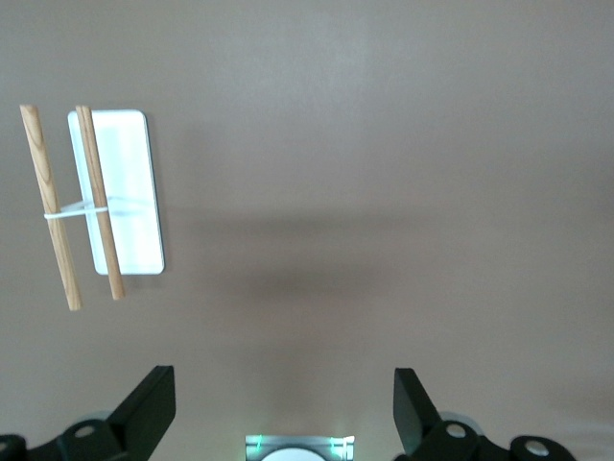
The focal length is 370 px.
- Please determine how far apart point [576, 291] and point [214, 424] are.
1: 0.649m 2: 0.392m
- 1: 0.649m
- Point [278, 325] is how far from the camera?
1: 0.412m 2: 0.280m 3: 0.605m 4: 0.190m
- 3: 0.605m
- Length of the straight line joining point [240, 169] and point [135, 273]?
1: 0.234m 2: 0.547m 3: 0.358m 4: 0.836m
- 1: 0.234m
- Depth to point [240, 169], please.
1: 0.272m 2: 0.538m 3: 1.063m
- 2: 0.538m
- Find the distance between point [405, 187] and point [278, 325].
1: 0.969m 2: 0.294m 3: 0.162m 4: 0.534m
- 2: 0.294m
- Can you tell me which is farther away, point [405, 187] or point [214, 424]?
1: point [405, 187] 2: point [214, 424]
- 2: point [214, 424]
